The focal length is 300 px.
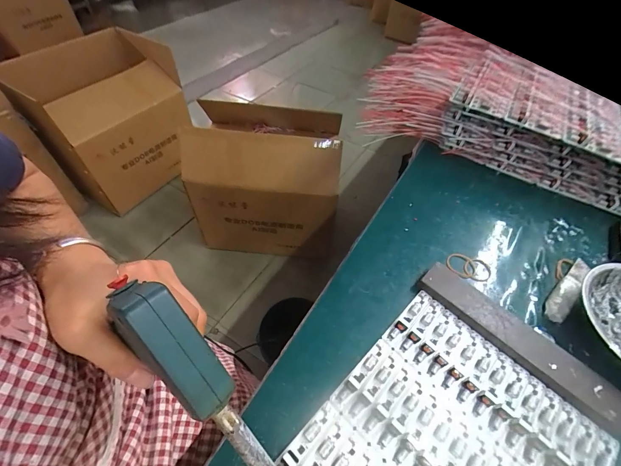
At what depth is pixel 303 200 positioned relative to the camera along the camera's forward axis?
35.56 inches

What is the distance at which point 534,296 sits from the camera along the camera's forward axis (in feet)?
1.084

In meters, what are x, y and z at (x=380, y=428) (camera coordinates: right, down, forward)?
(0.057, 0.158, 0.246)

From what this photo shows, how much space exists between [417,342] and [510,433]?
0.095 meters

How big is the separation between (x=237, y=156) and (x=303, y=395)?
0.732 meters

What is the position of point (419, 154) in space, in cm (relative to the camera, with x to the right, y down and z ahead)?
(16.4, -11.9, 45.8)

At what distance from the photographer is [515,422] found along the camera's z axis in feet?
0.827

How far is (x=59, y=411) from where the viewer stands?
200 millimetres

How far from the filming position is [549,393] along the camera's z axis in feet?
0.886

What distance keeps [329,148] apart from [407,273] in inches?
22.68

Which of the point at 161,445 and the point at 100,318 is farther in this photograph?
the point at 161,445

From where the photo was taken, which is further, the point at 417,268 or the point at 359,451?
the point at 417,268

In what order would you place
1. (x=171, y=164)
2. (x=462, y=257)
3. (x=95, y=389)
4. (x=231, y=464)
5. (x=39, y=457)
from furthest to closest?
(x=171, y=164) > (x=462, y=257) > (x=95, y=389) > (x=231, y=464) > (x=39, y=457)

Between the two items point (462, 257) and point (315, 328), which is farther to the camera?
point (462, 257)

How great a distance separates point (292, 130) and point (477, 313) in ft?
2.960

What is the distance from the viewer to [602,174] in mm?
409

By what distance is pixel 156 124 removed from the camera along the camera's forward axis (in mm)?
1249

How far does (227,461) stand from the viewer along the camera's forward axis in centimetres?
23.2

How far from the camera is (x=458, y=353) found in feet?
0.936

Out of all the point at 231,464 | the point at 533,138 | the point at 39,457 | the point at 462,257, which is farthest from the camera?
the point at 533,138

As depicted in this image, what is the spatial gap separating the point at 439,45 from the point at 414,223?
1.106 feet

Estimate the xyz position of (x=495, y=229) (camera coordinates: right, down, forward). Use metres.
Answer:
(0.229, -0.004, 0.376)

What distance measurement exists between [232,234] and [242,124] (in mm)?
389
